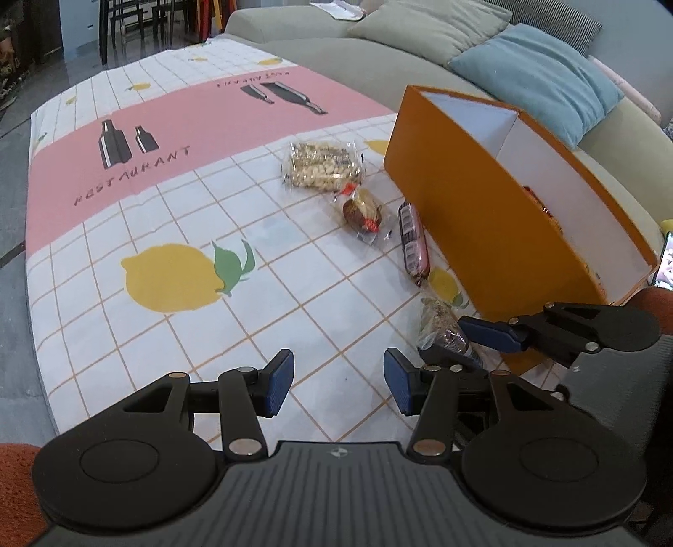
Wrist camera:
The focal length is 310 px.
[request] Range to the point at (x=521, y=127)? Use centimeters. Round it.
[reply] 36
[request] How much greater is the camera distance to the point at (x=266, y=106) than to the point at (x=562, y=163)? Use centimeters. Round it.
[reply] 11
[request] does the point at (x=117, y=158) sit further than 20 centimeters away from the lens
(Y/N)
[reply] Y
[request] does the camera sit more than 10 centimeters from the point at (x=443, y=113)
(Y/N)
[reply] Y
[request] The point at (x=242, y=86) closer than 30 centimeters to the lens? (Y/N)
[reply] N
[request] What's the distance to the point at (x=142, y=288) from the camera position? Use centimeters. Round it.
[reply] 22
